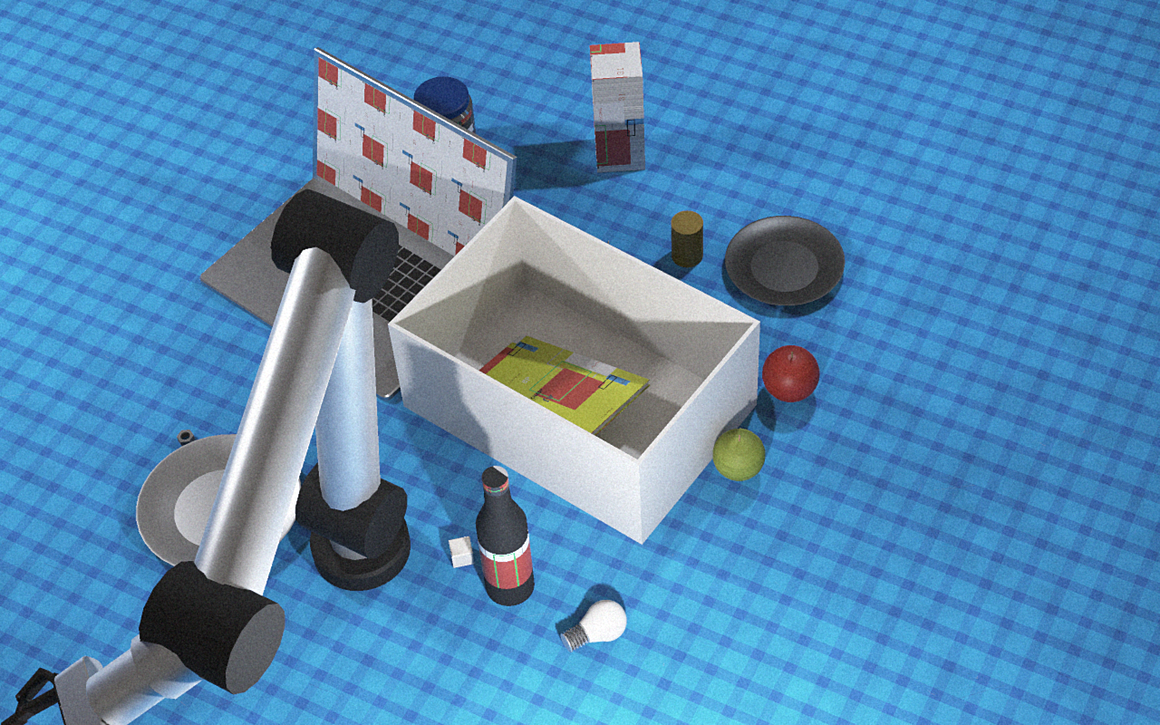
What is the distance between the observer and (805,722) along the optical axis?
225.1cm

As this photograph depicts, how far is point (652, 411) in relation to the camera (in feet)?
8.308

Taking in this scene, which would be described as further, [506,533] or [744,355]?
[744,355]

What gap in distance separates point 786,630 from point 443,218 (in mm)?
752

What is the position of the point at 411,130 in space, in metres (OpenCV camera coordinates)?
(-0.225, -0.310, 2.619)

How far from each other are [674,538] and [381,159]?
0.688 meters

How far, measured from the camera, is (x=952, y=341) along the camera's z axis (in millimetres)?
2585

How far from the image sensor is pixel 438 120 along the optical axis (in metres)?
2.576

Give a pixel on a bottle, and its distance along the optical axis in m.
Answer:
(504, 542), 2.256 m

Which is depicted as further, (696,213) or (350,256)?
(696,213)

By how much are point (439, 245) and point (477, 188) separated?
141mm

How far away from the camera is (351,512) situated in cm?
229.8

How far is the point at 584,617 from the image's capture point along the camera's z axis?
90.86 inches

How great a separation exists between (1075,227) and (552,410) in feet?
2.603

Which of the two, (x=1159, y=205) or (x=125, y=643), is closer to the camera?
(x=125, y=643)

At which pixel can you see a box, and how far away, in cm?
(618, 106), 270.1 cm

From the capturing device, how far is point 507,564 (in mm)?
2291

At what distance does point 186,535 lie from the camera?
2446mm

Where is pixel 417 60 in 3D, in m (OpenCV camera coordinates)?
(-0.247, -0.459, 2.966)
